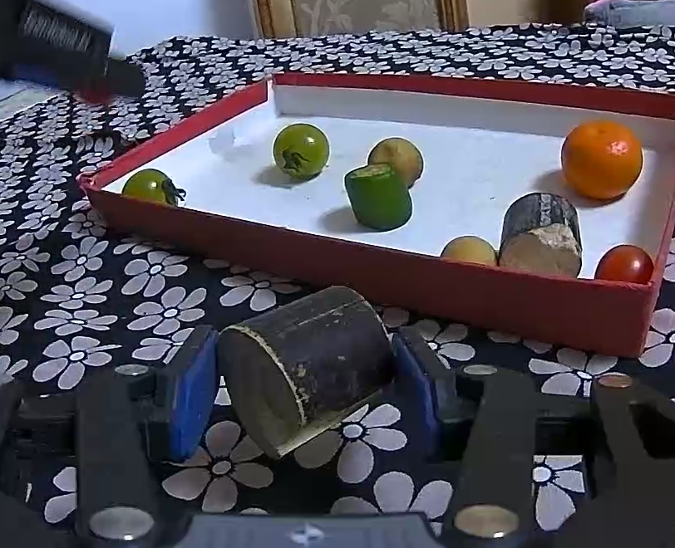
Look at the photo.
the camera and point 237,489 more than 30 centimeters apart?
No.
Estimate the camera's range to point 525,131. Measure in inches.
14.7 inches.
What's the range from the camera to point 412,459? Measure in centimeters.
18.1 centimeters.
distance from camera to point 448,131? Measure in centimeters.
39.9 centimeters.
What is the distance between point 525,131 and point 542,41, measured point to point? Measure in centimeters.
27.9 centimeters.
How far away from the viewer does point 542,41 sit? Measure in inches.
23.2 inches.
